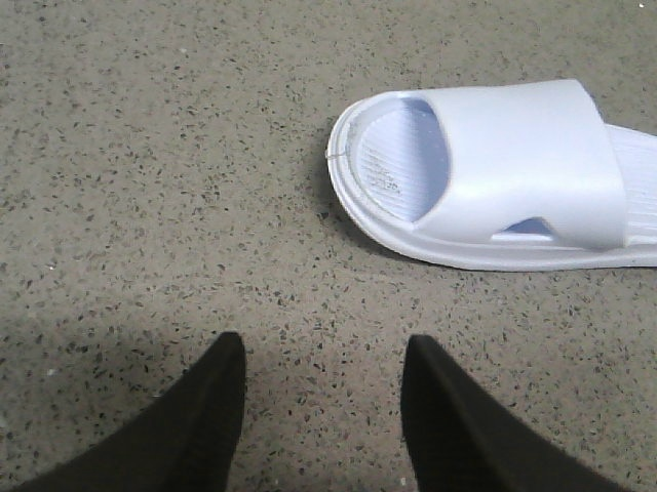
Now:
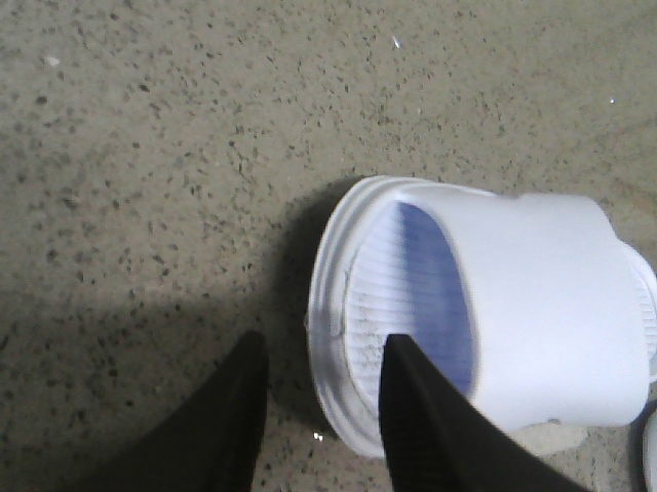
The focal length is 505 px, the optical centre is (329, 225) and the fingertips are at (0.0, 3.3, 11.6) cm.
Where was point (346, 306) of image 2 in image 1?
[355, 147]
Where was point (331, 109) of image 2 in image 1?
[360, 66]
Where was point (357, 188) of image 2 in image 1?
[372, 96]
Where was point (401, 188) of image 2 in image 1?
[405, 92]
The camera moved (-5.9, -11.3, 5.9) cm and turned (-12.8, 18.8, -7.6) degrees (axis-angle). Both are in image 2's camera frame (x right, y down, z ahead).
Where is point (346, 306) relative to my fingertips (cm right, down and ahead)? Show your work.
In image 1: (355, 147)
Lens distortion: small
With the camera's turn undone = (355, 147) rotated by (12.8, -18.8, 7.6) degrees = (201, 12)
Shift in y = 12 - 306 = -294 px
Pixels from centre = 12 - 225 = -213 px
Depth = (focal length · move down - pixels from centre · move ahead) / shift = (505 · (-11.3) - (-213) · 5.9) / (-294) = (-5706.5 - (-1256.7)) / (-294) = -4449.8 / (-294) = 15.1 cm
Right of the camera = (x - centre x) · depth / focal length = (346 - 329) · 15.1 / 505 = 0.5 cm
Down from the camera = (y - centre y) · depth / focal length = (306 - 225) · 15.1 / 505 = 2.4 cm
Offset = (right, down, depth) - fingertips = (0.5, 2.4, 15.1) - (0.0, 3.3, 11.6) = (0.5, -0.9, 3.5) cm
If I closed now, would that point be between the fingertips? no
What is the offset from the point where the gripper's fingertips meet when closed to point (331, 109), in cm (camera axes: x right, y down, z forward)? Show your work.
In image 1: (360, 66)
Lens distortion: small
With the camera's turn undone = (360, 66) rotated by (12.8, -18.8, 7.6) degrees = (218, -83)
Shift in y = -83 - 109 = -192 px
Pixels from centre = -83 - 225 = -308 px
Depth = (focal length · move down - pixels from centre · move ahead) / shift = (505 · (-11.3) - (-308) · 5.9) / (-192) = (-5706.5 - (-1817.2)) / (-192) = -3889.3 / (-192) = 20.3 cm
Right of the camera = (x - centre x) · depth / focal length = (331 - 329) · 20.3 / 505 = 0.1 cm
Down from the camera = (y - centre y) · depth / focal length = (109 - 225) · 20.3 / 505 = -4.7 cm
Offset = (right, down, depth) - fingertips = (0.1, -4.7, 20.3) - (0.0, 3.3, 11.6) = (0.1, -8.0, 8.7) cm
If I closed now, would that point be between the fingertips? no
